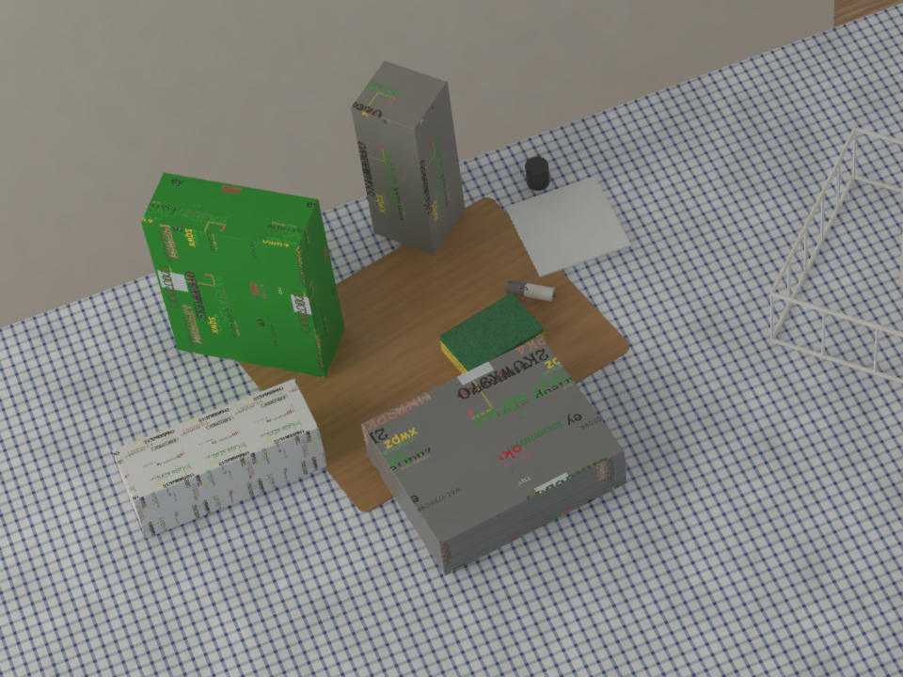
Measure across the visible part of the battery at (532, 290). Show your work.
Actual size ≈ 5.1 cm
Opposite edges: (506, 286), (554, 295)
Size in pixels = √((554 − 506)² + (295 − 286)²) = 49 px
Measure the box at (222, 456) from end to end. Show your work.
Actual size ≈ 19.4 cm
Opposite edges: (128, 494), (314, 420)
Size in pixels = √((314 − 128)² + (494 − 420)²) = 200 px
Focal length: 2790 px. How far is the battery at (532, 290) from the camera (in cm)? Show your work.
Distance = focal length × actual size / size in pixels = 2790 × 5.1 / 49 = 290.4 cm
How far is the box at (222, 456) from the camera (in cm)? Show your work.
Distance = focal length × actual size / size in pixels = 2790 × 19.4 / 200 = 270.6 cm
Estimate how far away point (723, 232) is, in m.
2.897
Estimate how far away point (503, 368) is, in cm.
274.4
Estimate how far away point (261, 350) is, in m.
2.821
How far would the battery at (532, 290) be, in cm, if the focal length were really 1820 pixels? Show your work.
Distance = focal length × actual size / size in pixels = 1820 × 5.1 / 49 = 189.4 cm
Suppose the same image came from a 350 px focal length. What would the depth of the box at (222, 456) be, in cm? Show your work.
Distance = focal length × actual size / size in pixels = 350 × 19.4 / 200 = 33.9 cm
